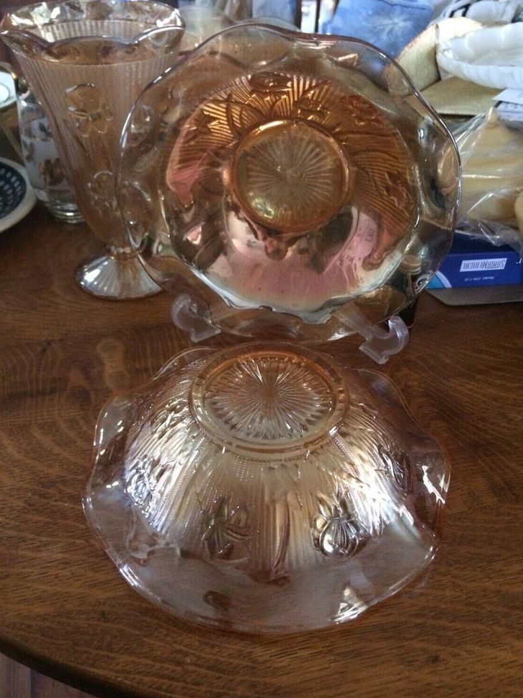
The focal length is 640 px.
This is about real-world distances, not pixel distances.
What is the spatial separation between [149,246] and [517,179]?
325 millimetres

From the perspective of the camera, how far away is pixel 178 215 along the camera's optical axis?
0.39 m

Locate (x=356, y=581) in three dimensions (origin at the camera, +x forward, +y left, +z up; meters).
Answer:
(0.33, -0.05, -0.12)

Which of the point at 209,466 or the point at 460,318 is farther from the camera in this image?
the point at 460,318

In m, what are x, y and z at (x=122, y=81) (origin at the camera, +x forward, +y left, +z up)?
(0.44, 0.10, 0.19)

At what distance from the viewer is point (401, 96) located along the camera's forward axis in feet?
1.15

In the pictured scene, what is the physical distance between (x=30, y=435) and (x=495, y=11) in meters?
0.81

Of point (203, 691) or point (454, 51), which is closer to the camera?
point (203, 691)

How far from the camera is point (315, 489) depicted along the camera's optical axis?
0.35m

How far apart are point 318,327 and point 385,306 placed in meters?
0.04

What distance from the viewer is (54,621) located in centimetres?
30

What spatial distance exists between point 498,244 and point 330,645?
355 mm

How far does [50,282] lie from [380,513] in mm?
354

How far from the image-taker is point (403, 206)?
0.38 m

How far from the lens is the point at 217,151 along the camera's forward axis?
37 cm

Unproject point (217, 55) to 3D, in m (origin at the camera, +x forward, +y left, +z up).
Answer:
(0.35, 0.02, 0.16)

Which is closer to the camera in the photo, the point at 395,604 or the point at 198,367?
the point at 395,604

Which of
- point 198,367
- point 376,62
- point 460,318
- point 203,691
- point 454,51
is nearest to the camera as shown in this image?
point 203,691

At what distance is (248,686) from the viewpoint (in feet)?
0.93

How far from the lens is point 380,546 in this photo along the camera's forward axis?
0.35m

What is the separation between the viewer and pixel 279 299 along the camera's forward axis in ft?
1.24

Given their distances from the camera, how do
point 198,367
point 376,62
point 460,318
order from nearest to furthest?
point 376,62
point 198,367
point 460,318

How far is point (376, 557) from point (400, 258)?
0.17 meters
